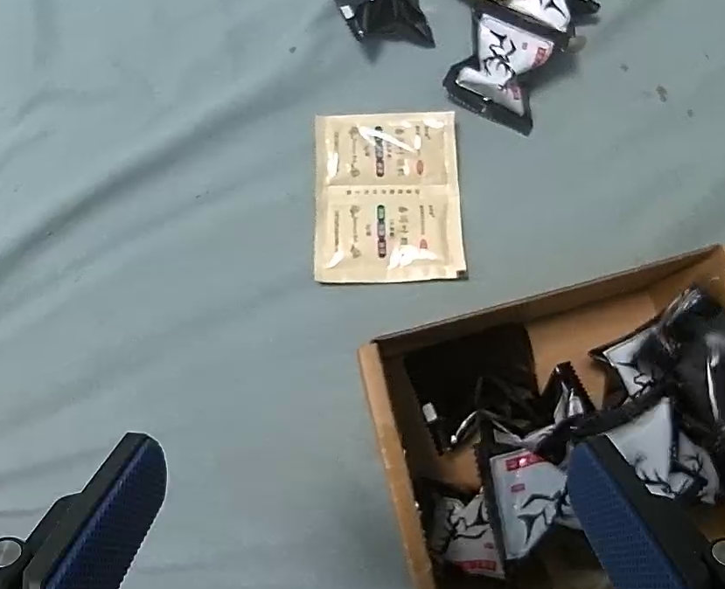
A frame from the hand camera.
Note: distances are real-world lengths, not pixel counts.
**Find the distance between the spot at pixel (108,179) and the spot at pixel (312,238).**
Estimated: 130 millimetres.

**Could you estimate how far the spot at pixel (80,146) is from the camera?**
Maybe 295 millimetres.

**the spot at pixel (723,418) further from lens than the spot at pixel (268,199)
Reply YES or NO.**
NO.

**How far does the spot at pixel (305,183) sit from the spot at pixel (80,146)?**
Close to 150 millimetres.

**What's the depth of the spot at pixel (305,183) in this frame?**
That's 283 millimetres.

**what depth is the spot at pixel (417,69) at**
Approximately 289 millimetres.

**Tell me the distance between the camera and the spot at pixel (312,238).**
The spot at pixel (312,238) sits about 278 millimetres away.

